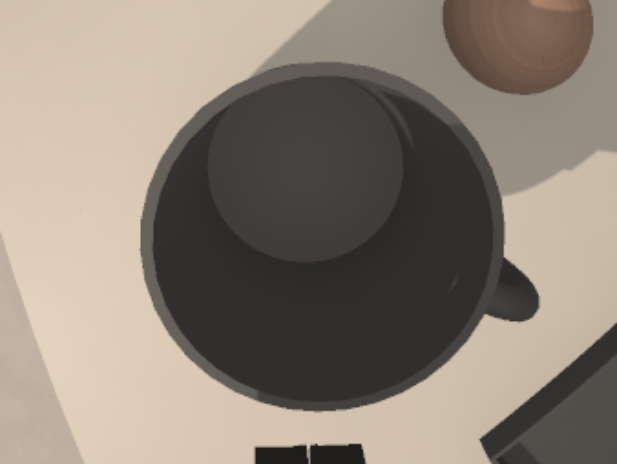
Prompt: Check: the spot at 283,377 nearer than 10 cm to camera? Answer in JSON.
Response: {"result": false}

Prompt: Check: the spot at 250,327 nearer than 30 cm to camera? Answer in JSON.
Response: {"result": true}

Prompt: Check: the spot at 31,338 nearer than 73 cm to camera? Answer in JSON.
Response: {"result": false}

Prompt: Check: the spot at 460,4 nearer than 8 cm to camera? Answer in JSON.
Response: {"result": false}

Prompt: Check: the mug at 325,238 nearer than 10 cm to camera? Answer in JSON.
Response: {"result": false}

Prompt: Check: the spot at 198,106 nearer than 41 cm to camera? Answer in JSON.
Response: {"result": true}

